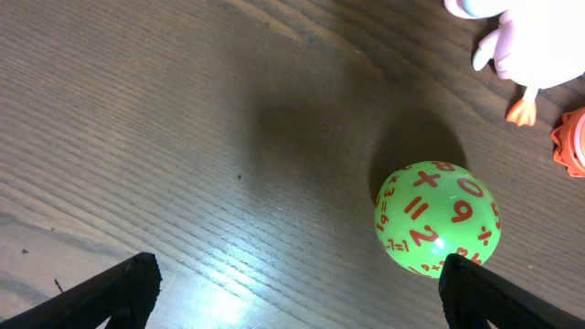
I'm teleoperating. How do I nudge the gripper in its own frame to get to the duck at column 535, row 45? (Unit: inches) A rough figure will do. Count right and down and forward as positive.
+6, -2, +5
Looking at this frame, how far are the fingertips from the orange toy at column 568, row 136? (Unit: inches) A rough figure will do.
8
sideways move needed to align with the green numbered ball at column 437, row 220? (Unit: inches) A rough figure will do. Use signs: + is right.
+3
